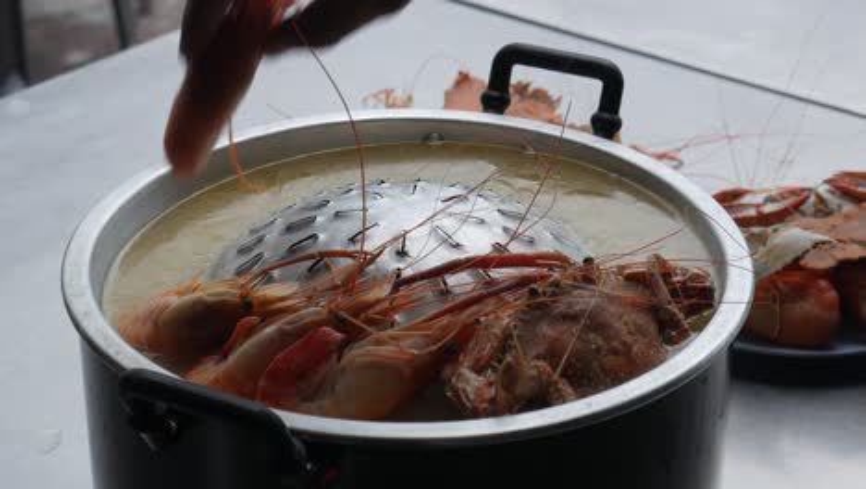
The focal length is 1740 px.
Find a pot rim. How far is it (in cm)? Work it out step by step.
Position in the image: (478, 426)
Opposite edges: (61, 282), (744, 310)
Span in the image = √((744 - 61)² + (310 - 282)²) = 684 px
Physical span ≈ 27.8 cm
Distance = focal length × physical span / span in the image = 1740 × 27.8 / 684 = 70.7 cm
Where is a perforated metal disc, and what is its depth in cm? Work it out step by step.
Position in the image: (395, 221)
Opposite edges: (221, 254), (561, 225)
Span in the image = √((561 - 221)² + (254 - 225)²) = 341 px
Physical span ≈ 16.4 cm
Distance = focal length × physical span / span in the image = 1740 × 16.4 / 341 = 83.7 cm
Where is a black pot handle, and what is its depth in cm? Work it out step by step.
Position in the image: (557, 63)
Opposite edges: (493, 67), (620, 95)
Span in the image = √((620 - 493)² + (95 - 67)²) = 130 px
Physical span ≈ 6.9 cm
Distance = focal length × physical span / span in the image = 1740 × 6.9 / 130 = 92.4 cm
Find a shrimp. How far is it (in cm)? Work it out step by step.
Position in the image: (210, 312)
Opposite edges: (126, 339), (359, 258)
Span in the image = √((359 - 126)² + (339 - 258)²) = 247 px
Physical span ≈ 11.1 cm
Distance = focal length × physical span / span in the image = 1740 × 11.1 / 247 = 78.2 cm
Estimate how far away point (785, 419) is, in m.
0.974
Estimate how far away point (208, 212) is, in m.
0.924
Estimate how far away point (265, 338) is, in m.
0.752
